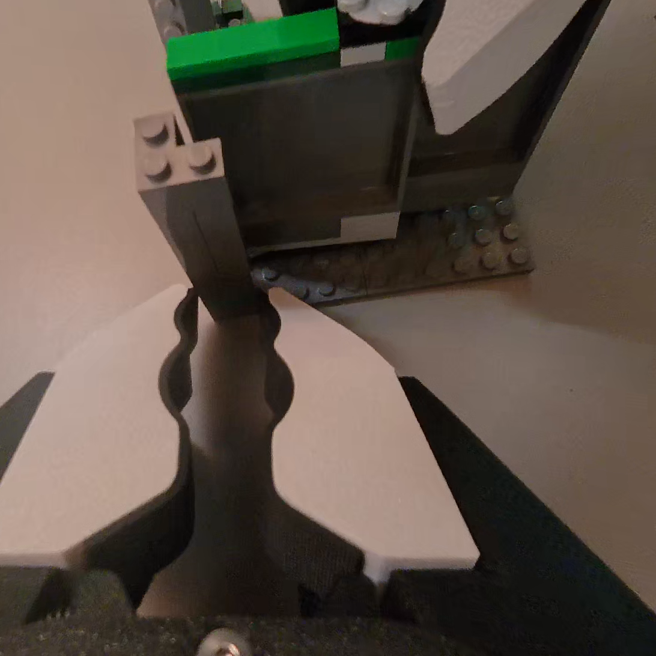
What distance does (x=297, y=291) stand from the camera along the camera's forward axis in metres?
0.152

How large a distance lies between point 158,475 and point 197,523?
0.240 ft

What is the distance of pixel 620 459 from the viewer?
0.144 m

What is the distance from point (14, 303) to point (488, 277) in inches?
6.13

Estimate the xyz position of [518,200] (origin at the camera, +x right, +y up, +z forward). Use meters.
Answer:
(0.057, 0.040, 0.168)

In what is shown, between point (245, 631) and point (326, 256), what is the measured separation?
119mm

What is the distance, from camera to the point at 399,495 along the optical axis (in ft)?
0.245

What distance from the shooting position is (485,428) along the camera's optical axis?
145 millimetres

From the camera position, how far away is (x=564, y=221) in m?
0.166

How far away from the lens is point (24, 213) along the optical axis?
162 millimetres

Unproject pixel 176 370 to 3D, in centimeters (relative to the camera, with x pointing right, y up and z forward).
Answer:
(-3.2, -0.9, 9.5)

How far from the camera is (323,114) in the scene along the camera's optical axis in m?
0.102

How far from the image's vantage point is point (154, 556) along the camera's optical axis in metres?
0.068

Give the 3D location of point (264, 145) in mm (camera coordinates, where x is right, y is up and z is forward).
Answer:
(-15, 41, 107)

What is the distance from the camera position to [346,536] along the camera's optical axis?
0.067 m

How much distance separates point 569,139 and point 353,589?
16.4 cm
